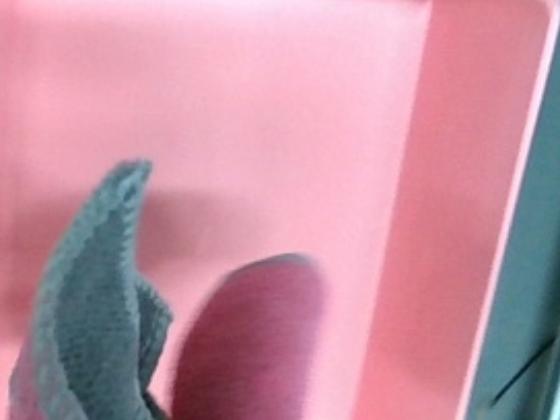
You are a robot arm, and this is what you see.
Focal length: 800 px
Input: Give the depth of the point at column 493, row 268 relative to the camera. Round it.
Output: 39 cm
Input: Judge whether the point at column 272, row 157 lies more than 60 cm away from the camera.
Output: no
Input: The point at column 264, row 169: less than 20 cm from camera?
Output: no
